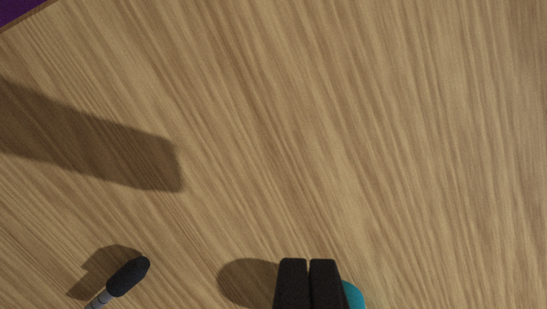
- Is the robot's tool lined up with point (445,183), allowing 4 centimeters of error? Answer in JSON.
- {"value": false}
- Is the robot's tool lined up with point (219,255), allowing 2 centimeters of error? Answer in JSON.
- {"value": false}
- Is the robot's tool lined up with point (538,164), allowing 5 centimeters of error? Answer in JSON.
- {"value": false}
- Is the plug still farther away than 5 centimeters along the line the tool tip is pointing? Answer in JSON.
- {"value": false}
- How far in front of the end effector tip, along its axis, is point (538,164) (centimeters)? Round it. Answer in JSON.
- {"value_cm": 3}
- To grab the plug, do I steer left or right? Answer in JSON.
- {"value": "left"}
